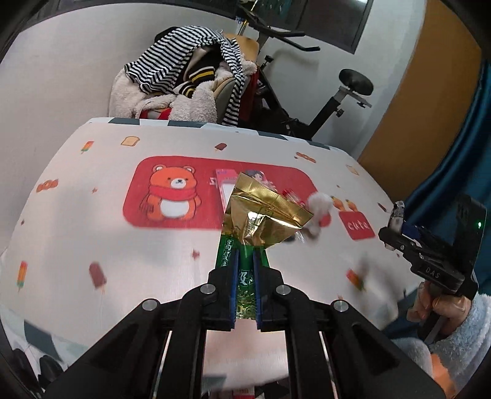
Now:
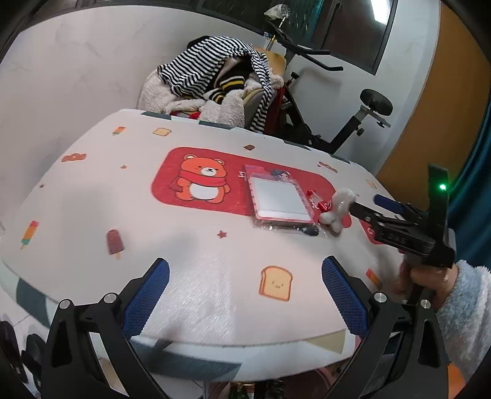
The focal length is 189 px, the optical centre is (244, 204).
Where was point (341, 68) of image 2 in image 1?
[318, 48]
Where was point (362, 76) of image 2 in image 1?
[340, 56]
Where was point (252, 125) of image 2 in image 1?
[225, 116]
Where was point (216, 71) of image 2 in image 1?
[185, 64]
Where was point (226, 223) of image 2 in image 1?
[199, 241]
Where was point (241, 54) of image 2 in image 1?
[210, 43]
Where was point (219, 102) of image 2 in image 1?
[190, 96]
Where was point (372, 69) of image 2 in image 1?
[350, 48]
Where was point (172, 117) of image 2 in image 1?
[140, 121]
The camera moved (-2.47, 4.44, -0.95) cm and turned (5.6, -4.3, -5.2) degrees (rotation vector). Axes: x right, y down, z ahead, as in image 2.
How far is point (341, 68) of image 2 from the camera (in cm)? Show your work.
Match in image 1: (318, 48)
Lens distortion: too large to triangulate
Depth: about 87.4 cm
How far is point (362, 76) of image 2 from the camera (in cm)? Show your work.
Match in image 1: (340, 56)
Lens distortion: too large to triangulate
Depth: about 85.9 cm
